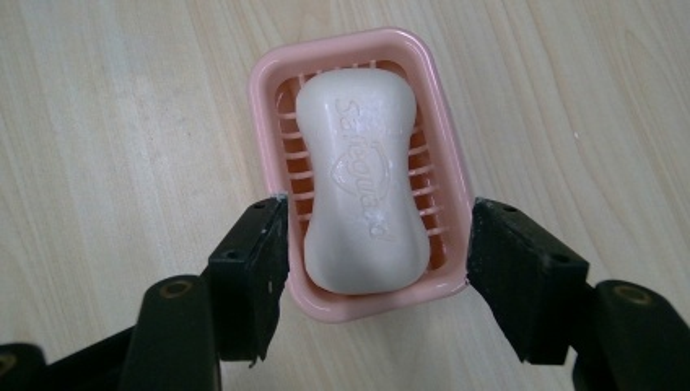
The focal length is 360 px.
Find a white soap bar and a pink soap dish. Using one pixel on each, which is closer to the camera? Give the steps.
White soap bar: at (365, 240), depth ≈ 13.2 cm
Pink soap dish: at (389, 49), depth ≈ 16.0 cm
Comparison: 13.2 < 16.0
Answer: white soap bar
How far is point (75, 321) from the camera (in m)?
0.170
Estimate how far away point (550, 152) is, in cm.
19.0
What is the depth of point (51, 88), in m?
0.183
